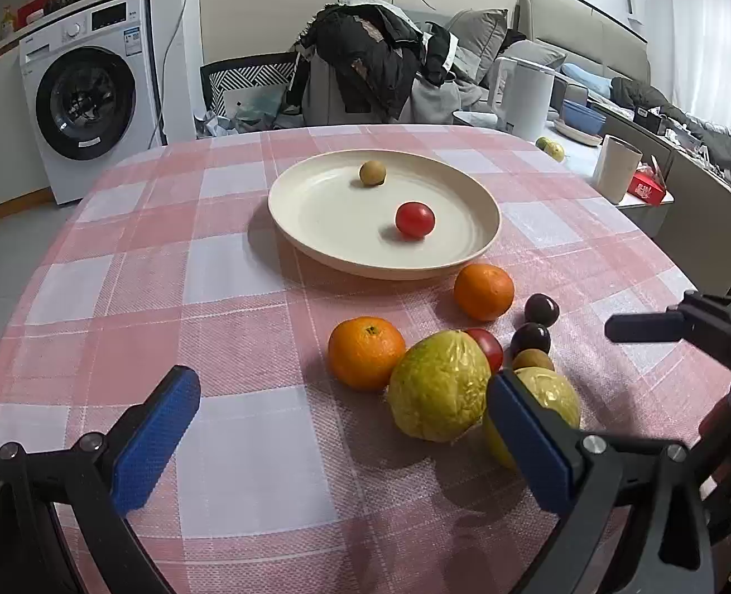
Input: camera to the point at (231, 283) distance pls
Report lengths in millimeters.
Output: 227 millimeters
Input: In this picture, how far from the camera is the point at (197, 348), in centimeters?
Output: 18.6 centimeters
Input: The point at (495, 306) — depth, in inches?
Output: 8.0 inches
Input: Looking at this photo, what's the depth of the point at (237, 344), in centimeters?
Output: 19.3 centimeters
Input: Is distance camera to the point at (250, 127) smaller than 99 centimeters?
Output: no
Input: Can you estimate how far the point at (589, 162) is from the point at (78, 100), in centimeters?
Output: 195.4 centimeters
